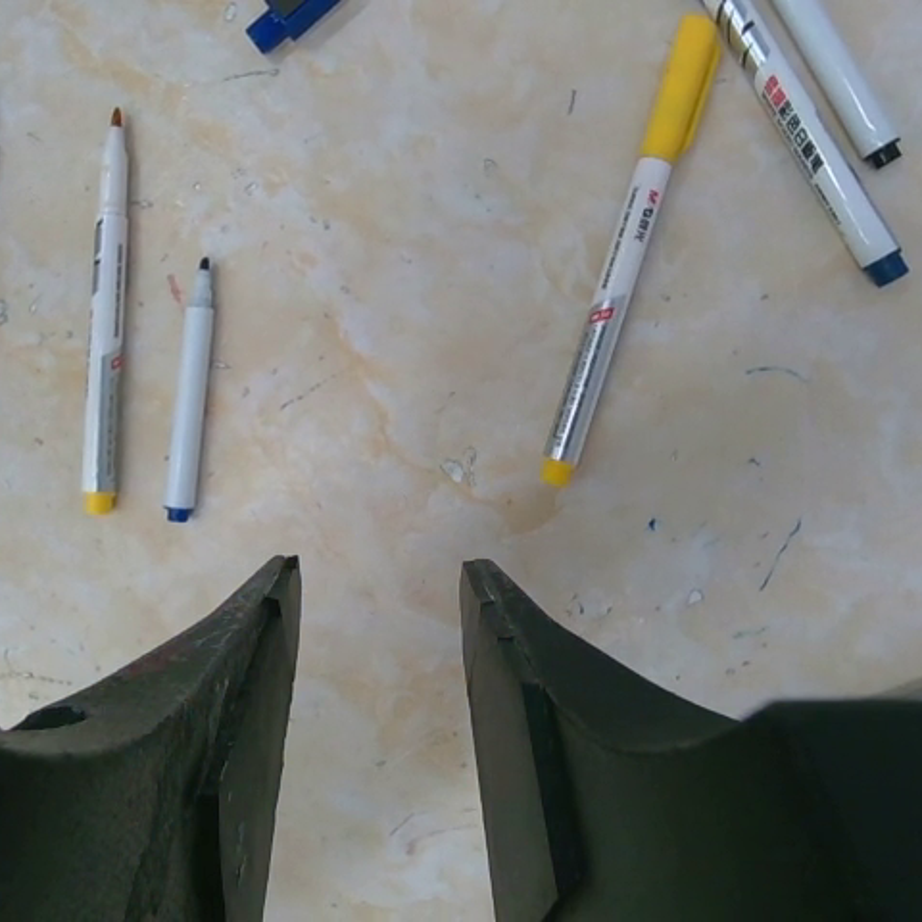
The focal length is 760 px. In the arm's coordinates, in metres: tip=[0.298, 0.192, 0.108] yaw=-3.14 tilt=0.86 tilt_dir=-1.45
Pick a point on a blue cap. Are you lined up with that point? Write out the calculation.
Blue cap: at (886, 269)
Going straight down, the gripper lands at: (426, 524)
Error right in the image: about 0.131 m
Error up in the image: about 0.077 m
Image right, in the arm's axes = (cos(yaw), sin(yaw)) = (cos(-3.14), sin(-3.14)) = (-1.000, -0.002)
Image up, in the arm's axes = (-sin(yaw), cos(yaw)) = (0.002, -1.000)
Move = error right * image right + error up * image up = 0.131 * (-1.000, -0.002) + 0.077 * (0.002, -1.000) = (-0.131, -0.077) m
Goal = tip + move = (0.298, 0.192) + (-0.131, -0.077) = (0.167, 0.115) m
Distance to move = sqrt((-0.131)^2 + (-0.077)^2) = 0.152 m
Lined up (within 0.02 m)? 0.152 >= 0.02, so no
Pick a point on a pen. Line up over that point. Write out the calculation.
Pen: at (104, 369)
Going straight down, the gripper lands at: (426, 524)
Error right in the image: about -0.108 m
Error up in the image: about 0.049 m
Image right, in the arm's axes = (cos(yaw), sin(yaw)) = (cos(-3.14), sin(-3.14)) = (-1.000, -0.002)
Image up, in the arm's axes = (-sin(yaw), cos(yaw)) = (0.002, -1.000)
Move = error right * image right + error up * image up = -0.108 * (-1.000, -0.002) + 0.049 * (0.002, -1.000) = (0.108, -0.049) m
Goal = tip + move = (0.298, 0.192) + (0.108, -0.049) = (0.406, 0.143) m
Distance to move = sqrt(0.108^2 + (-0.049)^2) = 0.119 m
Lined up already (within 0.02 m)? 0.119 >= 0.02, so no
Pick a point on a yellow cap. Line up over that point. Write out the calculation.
Yellow cap: at (694, 56)
Going straight down, the gripper lands at: (426, 524)
Error right in the image: about 0.077 m
Error up in the image: about 0.139 m
Image right, in the arm's axes = (cos(yaw), sin(yaw)) = (cos(-3.14), sin(-3.14)) = (-1.000, -0.002)
Image up, in the arm's axes = (-sin(yaw), cos(yaw)) = (0.002, -1.000)
Move = error right * image right + error up * image up = 0.077 * (-1.000, -0.002) + 0.139 * (0.002, -1.000) = (-0.077, -0.139) m
Goal = tip + move = (0.298, 0.192) + (-0.077, -0.139) = (0.221, 0.053) m
Distance to move = sqrt((-0.077)^2 + (-0.139)^2) = 0.159 m
Lined up already (within 0.02 m)? 0.159 >= 0.02, so no
